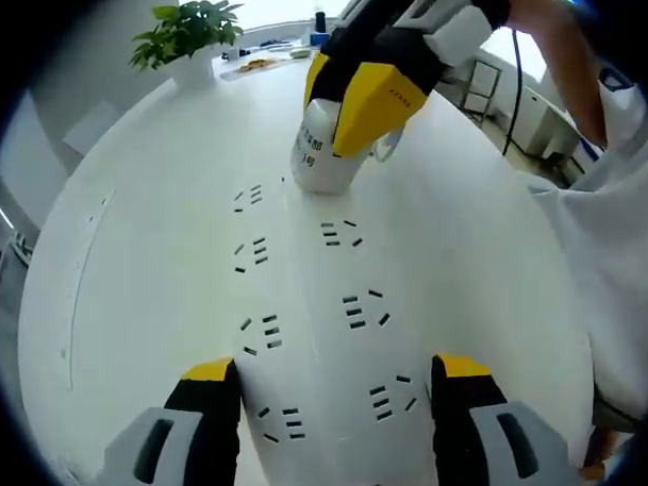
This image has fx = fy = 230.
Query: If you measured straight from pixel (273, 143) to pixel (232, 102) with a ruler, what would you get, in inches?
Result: 8.3 in or so.
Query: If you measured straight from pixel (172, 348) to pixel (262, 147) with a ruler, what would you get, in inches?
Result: 8.5 in or so.
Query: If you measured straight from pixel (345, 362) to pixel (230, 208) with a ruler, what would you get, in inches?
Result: 6.1 in or so.
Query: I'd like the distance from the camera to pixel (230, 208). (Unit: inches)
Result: Depth: 7.2 in.
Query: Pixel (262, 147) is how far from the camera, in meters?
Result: I'd say 0.231 m.
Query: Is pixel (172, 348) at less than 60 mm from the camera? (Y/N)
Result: N
